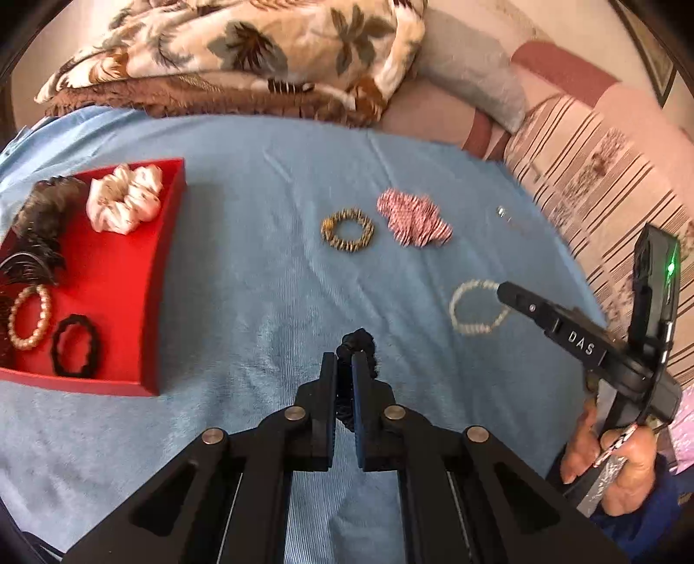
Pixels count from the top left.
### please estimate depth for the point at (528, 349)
25.8 cm.

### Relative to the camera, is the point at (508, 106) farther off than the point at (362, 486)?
Yes.

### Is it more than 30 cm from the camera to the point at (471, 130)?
Yes.

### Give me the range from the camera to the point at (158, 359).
15.0 cm.

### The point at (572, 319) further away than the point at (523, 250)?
No.

